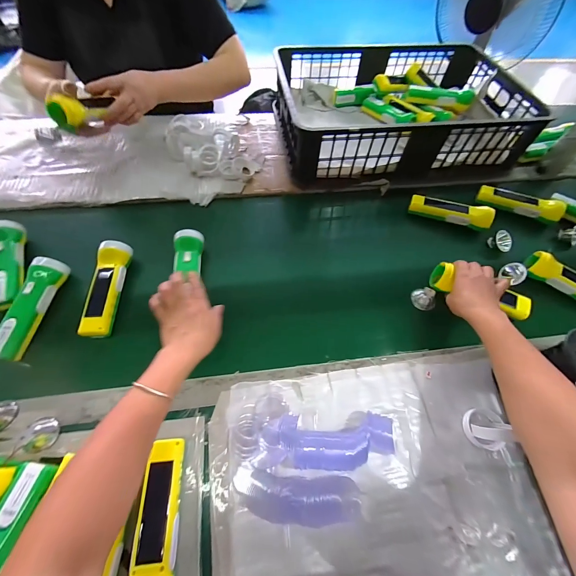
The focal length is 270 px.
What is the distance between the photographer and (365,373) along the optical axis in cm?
43.4

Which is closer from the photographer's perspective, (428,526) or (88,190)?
(428,526)

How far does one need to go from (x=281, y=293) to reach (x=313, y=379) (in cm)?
28.0

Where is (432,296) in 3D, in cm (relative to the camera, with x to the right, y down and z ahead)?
(26.3, 1.6, 49.9)

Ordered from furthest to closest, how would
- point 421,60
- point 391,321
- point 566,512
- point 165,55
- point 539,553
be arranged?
point 421,60 → point 165,55 → point 391,321 → point 539,553 → point 566,512

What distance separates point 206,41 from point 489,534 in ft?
3.673

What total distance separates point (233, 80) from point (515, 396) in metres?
0.875

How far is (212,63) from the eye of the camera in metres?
0.673

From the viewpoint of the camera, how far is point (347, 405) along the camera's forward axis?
16.16 inches

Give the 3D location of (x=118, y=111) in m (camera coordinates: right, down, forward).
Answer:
(-0.373, -0.387, 0.599)

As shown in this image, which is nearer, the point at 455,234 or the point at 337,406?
the point at 337,406

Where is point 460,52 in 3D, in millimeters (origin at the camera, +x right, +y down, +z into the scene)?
(508, -693, 805)

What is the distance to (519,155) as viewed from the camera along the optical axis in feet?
2.199

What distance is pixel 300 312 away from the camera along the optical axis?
2.143ft

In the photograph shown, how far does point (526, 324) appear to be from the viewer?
0.629 metres

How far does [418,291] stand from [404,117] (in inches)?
20.89

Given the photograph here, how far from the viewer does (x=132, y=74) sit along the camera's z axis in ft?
1.923

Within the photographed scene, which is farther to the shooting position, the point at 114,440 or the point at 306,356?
the point at 306,356

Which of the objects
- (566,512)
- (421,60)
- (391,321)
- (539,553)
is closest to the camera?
(566,512)

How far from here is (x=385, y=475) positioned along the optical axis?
36.7 centimetres

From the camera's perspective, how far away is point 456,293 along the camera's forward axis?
1.433 feet

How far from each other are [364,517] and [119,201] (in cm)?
73.1

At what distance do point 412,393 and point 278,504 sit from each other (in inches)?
9.63
